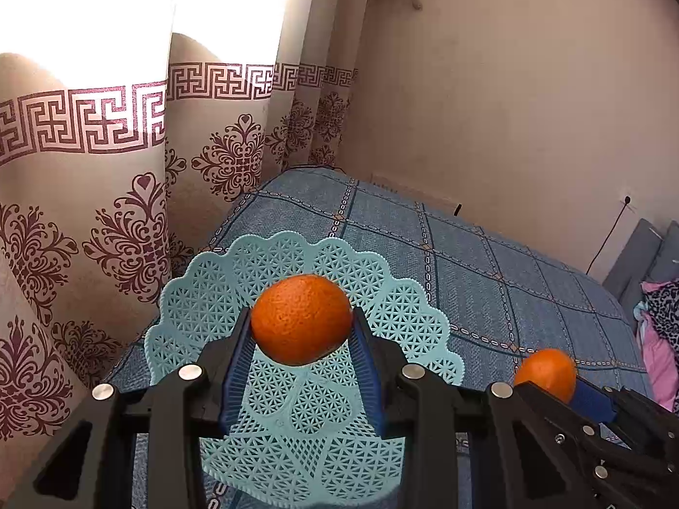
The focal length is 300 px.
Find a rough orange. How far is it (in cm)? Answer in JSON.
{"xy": [302, 318], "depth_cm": 9.7}
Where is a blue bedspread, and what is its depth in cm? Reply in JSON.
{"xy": [510, 300], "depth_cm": 33.6}
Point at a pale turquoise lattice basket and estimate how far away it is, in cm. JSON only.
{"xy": [302, 444], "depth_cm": 17.3}
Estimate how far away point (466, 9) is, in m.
0.749
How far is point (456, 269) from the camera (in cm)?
36.4
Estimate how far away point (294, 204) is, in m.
0.401
